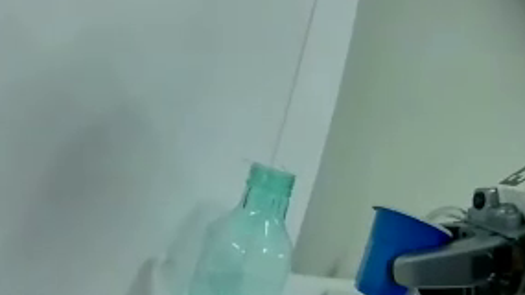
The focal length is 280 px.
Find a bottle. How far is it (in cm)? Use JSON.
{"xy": [245, 251], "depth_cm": 34.0}
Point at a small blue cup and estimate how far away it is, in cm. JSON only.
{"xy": [398, 235], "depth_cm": 20.2}
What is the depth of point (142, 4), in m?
0.429
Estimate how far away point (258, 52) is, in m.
0.479
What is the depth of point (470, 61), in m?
0.818
